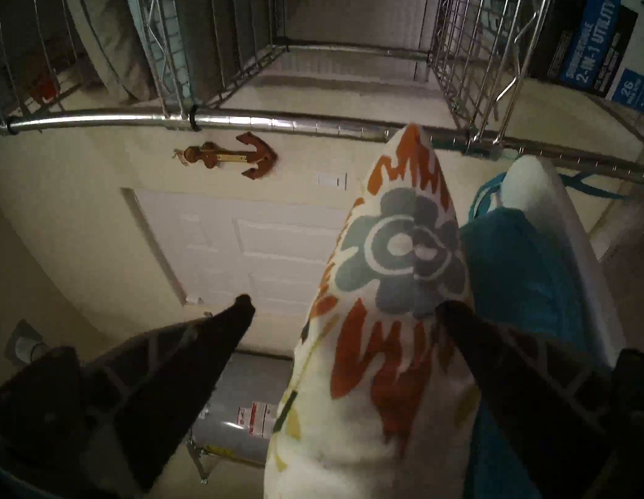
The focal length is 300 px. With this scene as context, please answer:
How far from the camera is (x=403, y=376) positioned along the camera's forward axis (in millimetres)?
102

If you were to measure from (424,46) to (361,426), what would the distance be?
91.5 cm

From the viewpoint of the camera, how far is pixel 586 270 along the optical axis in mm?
186

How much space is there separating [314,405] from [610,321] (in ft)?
0.654

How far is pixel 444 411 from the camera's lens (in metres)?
0.105

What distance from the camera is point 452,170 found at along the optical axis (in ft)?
2.866

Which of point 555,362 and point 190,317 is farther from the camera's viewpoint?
point 190,317

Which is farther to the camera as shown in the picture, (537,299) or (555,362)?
(537,299)

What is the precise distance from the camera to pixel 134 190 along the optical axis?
1217 millimetres

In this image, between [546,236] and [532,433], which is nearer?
[532,433]

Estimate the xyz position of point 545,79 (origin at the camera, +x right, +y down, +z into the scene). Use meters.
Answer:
(0.246, -0.188, 0.272)

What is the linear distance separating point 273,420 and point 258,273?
82.8cm

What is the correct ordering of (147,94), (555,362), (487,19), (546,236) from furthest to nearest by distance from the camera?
(147,94) > (487,19) > (546,236) > (555,362)

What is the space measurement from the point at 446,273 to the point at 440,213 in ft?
0.097

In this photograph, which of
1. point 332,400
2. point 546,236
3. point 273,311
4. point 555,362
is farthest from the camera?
point 273,311

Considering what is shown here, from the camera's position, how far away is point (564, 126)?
69.2 centimetres

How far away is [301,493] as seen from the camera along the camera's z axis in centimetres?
9.1

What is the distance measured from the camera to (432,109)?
752 mm

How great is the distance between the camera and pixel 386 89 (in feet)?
2.448

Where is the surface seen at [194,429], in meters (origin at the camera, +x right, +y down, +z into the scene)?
(-0.736, 1.028, 1.638)

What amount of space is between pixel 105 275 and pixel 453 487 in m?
2.086

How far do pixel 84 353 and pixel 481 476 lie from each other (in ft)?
10.035

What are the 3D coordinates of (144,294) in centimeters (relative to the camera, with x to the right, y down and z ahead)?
(-105.7, 27.0, 175.8)
